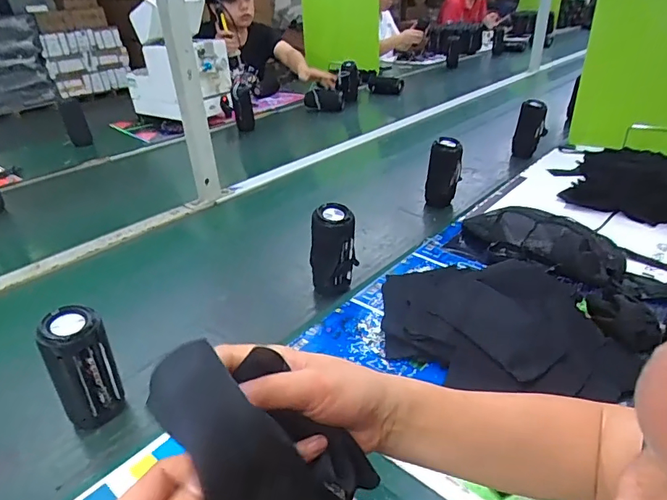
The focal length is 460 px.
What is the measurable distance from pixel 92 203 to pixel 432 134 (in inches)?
38.31

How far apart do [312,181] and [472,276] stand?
62.6cm

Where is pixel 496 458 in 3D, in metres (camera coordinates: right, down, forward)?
(0.122, 0.157, 0.348)

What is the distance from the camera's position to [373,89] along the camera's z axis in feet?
5.816

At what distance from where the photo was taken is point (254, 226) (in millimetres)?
1068

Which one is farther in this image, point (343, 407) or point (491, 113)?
point (491, 113)

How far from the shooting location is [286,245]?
1.075 metres

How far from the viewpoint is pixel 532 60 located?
197.6 centimetres

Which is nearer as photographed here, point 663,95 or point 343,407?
point 343,407

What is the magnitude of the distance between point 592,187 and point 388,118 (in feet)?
3.198

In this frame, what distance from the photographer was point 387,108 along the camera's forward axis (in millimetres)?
1813

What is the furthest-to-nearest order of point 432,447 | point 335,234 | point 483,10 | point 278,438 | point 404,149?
point 483,10 → point 404,149 → point 335,234 → point 432,447 → point 278,438

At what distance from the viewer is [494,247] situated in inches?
30.70

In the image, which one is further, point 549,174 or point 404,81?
point 404,81

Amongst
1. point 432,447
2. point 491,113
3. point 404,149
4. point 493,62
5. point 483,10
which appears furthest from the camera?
point 483,10

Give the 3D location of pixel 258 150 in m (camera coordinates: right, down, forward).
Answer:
(-0.256, -0.340, 1.583)

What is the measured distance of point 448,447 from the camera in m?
0.340

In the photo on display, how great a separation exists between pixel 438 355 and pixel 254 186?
0.692 meters

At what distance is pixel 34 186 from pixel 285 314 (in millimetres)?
716

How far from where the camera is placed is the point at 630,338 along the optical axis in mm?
586

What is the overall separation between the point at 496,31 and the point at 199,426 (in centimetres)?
250.8

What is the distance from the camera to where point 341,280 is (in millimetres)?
726

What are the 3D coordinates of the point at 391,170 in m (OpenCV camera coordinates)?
(0.153, -0.210, 1.226)
